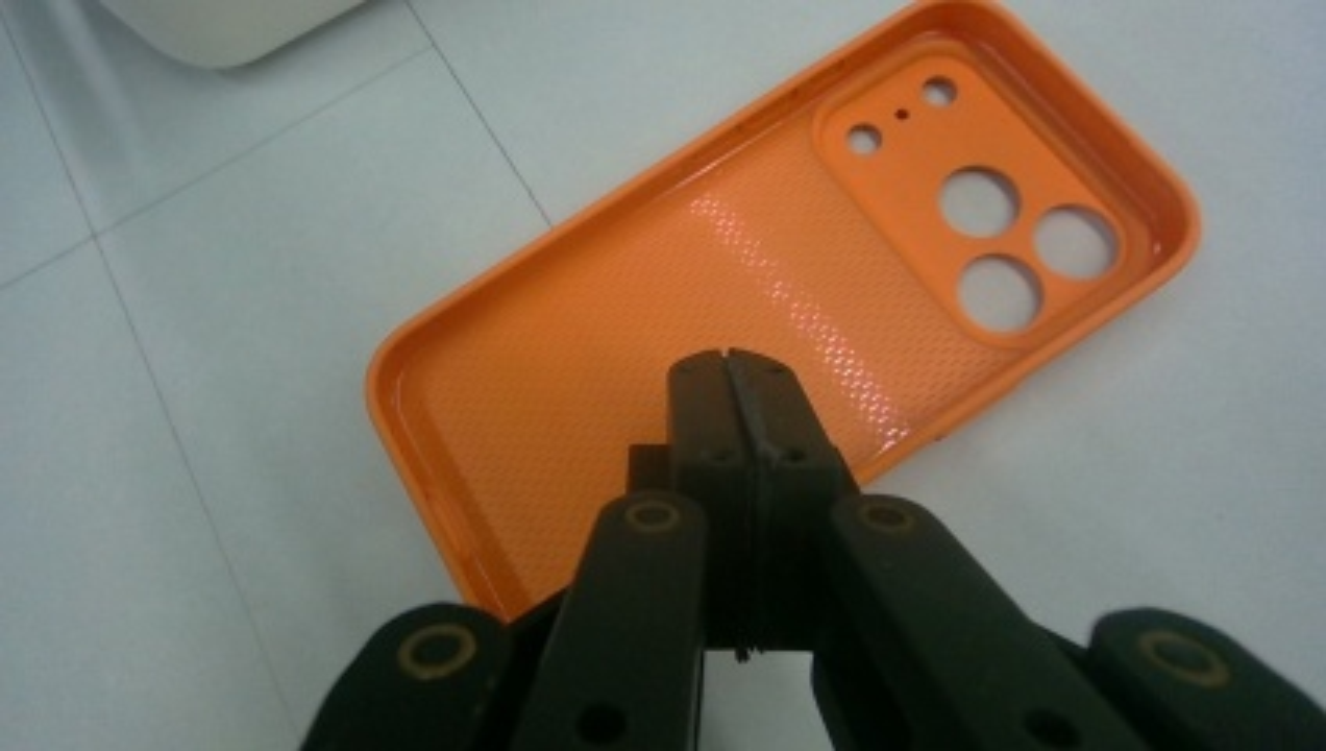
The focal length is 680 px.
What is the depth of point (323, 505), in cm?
13.8
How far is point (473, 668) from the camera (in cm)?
5.4
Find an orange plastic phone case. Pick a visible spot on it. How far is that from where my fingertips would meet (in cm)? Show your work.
Where the fingertips would meet: at (715, 414), depth ≈ 11.2 cm
Orange plastic phone case: at (780, 248), depth ≈ 14.3 cm
Ahead = object depth - fingertip depth = 14.3 - 11.2 = 3.1 cm
Right of the fingertips ≈ 1.6 cm
Down from the fingertips ≈ -3.3 cm
Straight-line distance = sqrt(ahead^2 + right^2 + down^2) = sqrt(3.1^2 + 1.6^2 + (-3.3)^2) = 4.8 cm
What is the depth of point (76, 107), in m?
0.169
